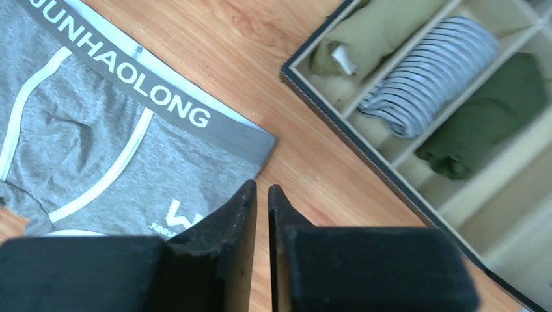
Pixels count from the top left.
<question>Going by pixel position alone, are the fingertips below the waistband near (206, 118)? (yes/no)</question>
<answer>Yes.</answer>
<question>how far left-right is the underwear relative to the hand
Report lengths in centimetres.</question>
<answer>left by 13.4</answer>
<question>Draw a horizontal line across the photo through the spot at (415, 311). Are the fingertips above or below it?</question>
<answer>Above.</answer>
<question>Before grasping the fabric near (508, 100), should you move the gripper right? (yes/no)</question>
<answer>Yes.</answer>
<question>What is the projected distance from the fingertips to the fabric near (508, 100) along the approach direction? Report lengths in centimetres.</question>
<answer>9.2</answer>
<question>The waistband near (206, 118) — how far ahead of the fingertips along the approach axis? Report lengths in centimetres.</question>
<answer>11.7</answer>
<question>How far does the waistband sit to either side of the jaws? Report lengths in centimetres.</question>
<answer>left by 5.9</answer>
